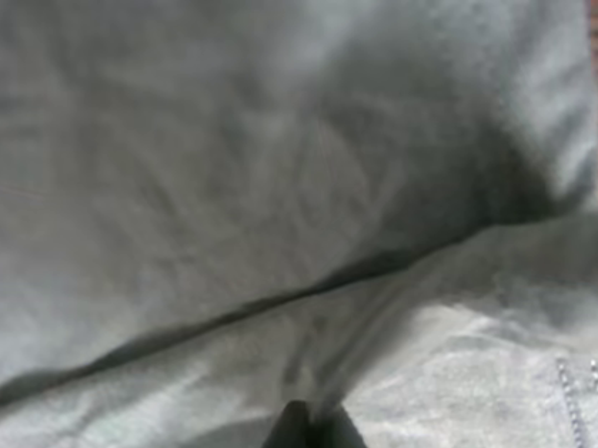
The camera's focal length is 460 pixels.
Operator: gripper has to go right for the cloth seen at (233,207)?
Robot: Nope.
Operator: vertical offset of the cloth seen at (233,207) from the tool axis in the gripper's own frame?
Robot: Up 0.040 m.
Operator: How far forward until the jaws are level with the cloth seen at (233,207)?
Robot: About 0.019 m.
